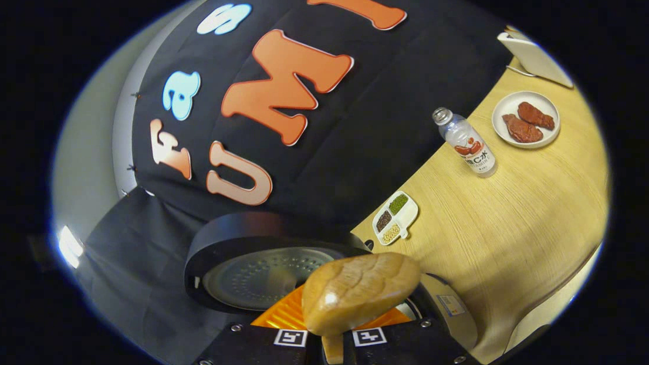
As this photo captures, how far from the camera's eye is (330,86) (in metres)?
0.458

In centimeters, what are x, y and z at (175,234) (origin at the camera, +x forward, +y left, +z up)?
(63.7, 69.2, -25.6)

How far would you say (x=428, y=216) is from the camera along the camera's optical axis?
0.416m

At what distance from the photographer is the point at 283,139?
567mm

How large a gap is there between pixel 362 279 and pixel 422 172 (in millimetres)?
557

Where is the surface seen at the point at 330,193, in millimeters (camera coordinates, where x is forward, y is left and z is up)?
(682, -20, -47)

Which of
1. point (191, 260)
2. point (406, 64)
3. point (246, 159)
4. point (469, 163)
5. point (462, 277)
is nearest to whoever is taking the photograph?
point (191, 260)

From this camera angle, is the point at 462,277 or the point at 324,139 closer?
the point at 462,277

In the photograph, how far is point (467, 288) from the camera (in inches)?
7.97

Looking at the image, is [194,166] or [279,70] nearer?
[279,70]

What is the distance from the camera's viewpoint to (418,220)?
1.457ft

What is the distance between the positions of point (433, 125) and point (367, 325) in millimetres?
589

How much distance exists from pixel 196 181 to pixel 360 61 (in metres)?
0.770

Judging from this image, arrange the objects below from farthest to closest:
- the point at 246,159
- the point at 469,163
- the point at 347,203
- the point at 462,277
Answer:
the point at 347,203 → the point at 246,159 → the point at 469,163 → the point at 462,277

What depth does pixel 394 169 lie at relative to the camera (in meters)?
0.597

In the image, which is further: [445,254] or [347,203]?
[347,203]

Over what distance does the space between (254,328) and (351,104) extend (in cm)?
55.0

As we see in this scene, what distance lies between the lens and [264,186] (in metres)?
0.676

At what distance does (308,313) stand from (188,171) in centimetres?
80.8

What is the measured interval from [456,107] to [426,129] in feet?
0.453

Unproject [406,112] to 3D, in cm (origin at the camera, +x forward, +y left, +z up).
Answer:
(47.6, -23.7, 23.3)

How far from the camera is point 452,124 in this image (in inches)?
10.08

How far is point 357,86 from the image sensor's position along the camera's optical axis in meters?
0.451
